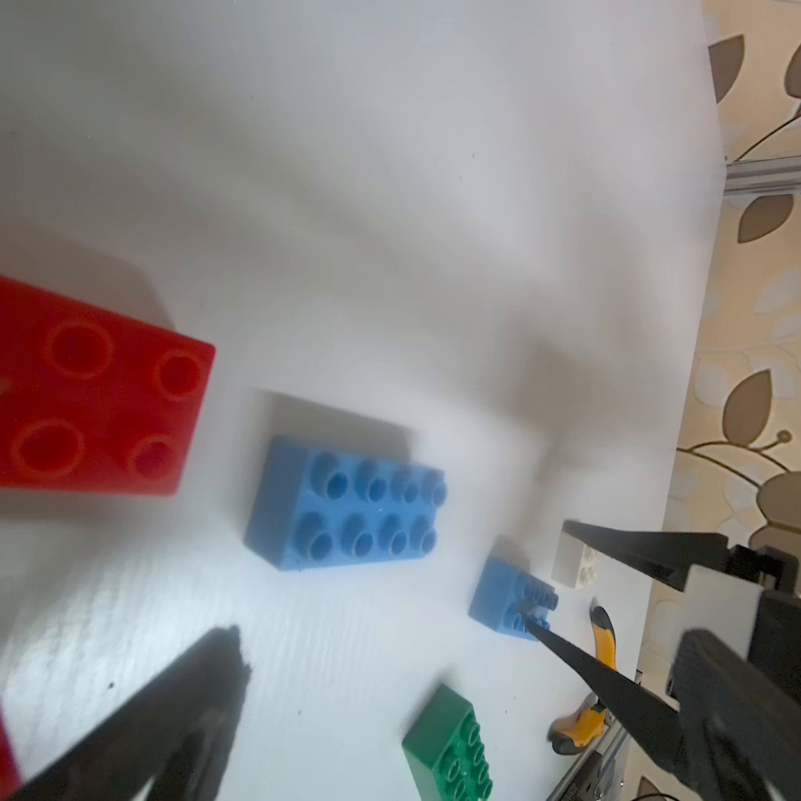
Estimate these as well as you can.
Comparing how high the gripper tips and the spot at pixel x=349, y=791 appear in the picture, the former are higher.
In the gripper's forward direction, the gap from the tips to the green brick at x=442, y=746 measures 5.1 centimeters.
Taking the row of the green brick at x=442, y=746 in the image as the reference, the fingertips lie above it.
